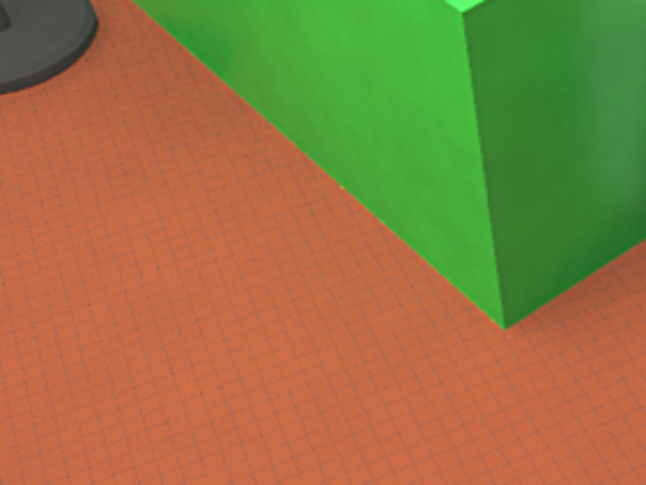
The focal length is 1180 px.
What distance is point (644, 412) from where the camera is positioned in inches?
24.86

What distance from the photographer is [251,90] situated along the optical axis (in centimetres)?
88.5

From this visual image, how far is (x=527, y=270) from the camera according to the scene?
0.677m

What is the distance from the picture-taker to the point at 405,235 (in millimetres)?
761

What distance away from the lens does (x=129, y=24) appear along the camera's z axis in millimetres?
1015

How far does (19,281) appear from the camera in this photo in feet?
2.664
